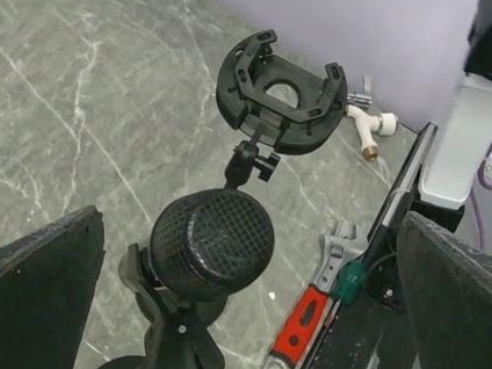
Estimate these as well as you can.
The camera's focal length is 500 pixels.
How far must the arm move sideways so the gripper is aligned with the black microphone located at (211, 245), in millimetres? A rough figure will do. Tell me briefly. Estimate: 15mm left.
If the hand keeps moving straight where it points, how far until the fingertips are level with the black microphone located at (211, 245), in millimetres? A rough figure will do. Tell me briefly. 8mm in the pointing direction.
